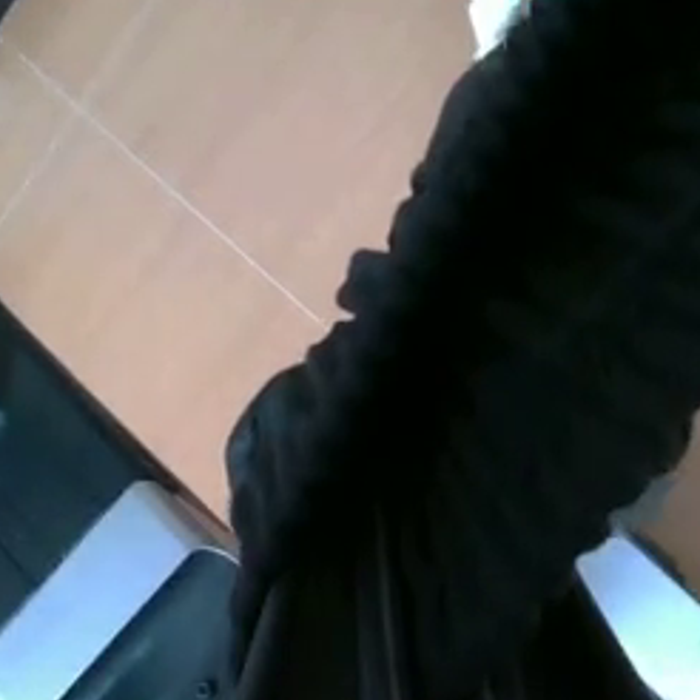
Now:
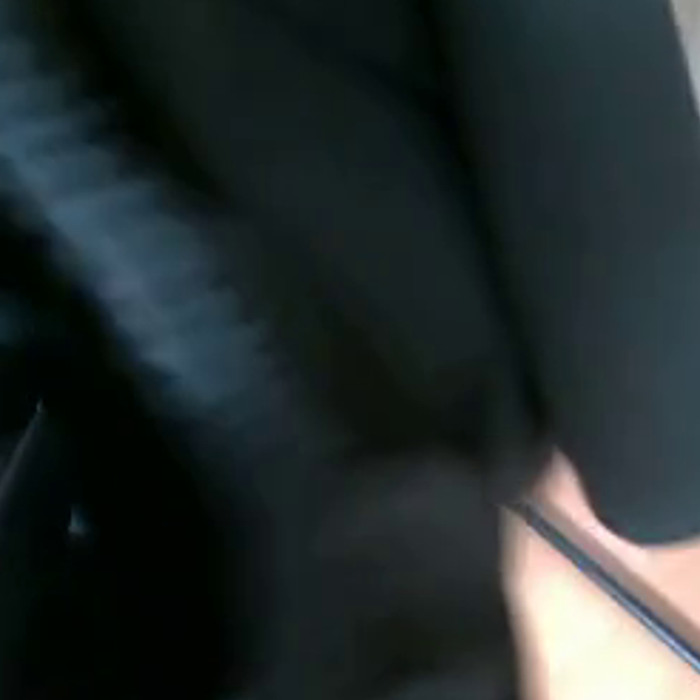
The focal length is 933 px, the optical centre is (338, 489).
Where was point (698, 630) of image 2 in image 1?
out of view
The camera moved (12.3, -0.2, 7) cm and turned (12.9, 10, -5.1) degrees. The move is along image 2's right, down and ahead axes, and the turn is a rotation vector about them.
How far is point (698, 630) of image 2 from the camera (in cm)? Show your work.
Same point in image 1: out of view, so can't triangulate
Depth by eye ≈ 114.0 cm
